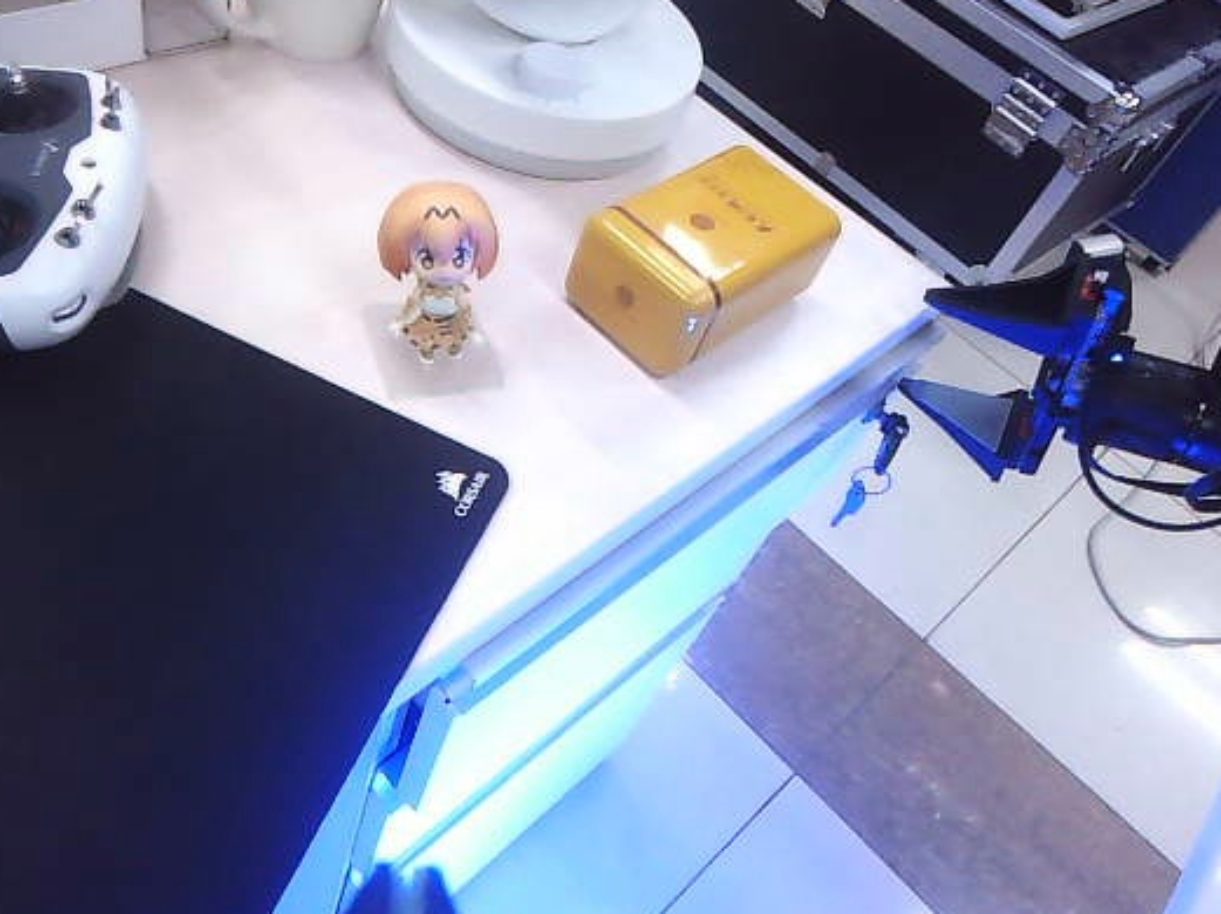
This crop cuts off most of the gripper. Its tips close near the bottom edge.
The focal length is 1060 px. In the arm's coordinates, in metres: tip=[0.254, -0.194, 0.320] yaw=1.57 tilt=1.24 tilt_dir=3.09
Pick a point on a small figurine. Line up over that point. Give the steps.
Small figurine: at (439, 237)
Going straight down, the gripper lands: below the picture
Error right in the picture ≈ 0.001 m
Error up in the picture ≈ 0.354 m
Picture right, in the arm's axes = (cos(yaw), sin(yaw)) = (cos(1.57), sin(1.57)) = (0.001, 1.000)
Picture up, in the arm's axes = (-sin(yaw), cos(yaw)) = (-1.000, 0.001)
Move = error right × picture right + error up × picture up = 0.001 × (0.001, 1.000) + 0.354 × (-1.000, 0.001) = (-0.354, 0.001) m
New position = tip + move = (0.254, -0.194) + (-0.354, 0.001) = (-0.100, -0.193) m
Distance to move = √((-0.354)² + 0.001²) = 0.354 m
Lined up before the move (within 0.02 m)? 0.354 ≥ 0.02, so no
